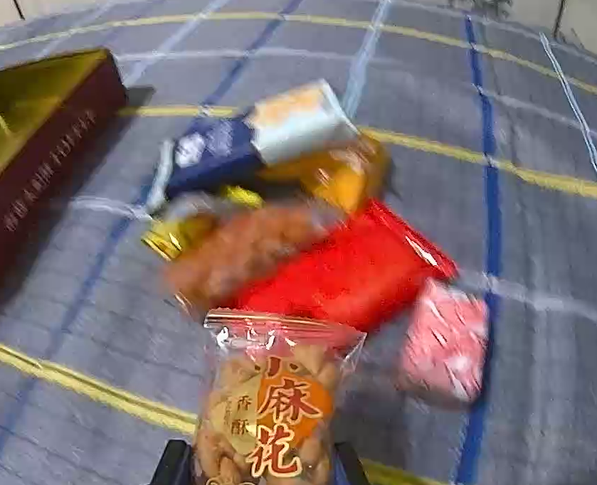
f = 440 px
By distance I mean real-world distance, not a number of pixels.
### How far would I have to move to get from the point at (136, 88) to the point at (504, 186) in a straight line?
309 millimetres.

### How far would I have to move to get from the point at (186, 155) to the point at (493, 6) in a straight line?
967 millimetres.

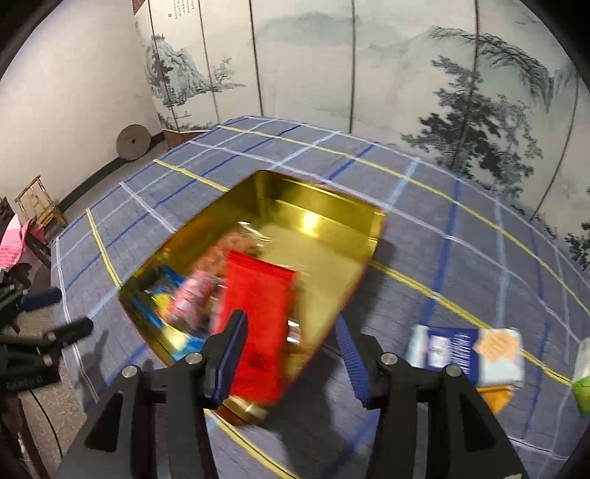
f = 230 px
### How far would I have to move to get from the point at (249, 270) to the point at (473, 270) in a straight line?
271 millimetres.

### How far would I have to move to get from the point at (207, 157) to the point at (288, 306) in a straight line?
409 millimetres.

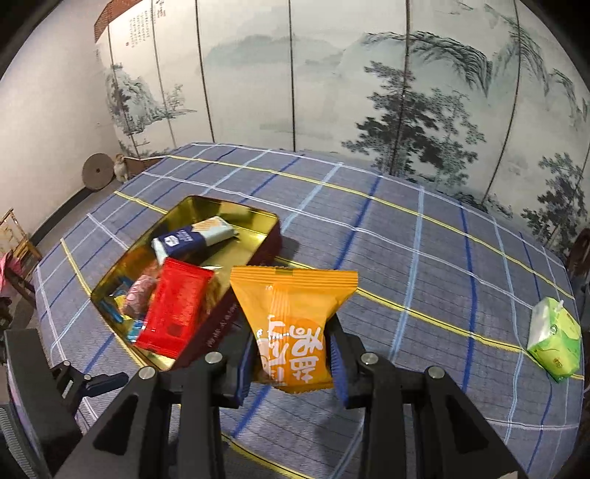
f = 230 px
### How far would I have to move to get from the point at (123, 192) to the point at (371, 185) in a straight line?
637 millimetres.

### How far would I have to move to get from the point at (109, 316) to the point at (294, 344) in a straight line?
289 millimetres.

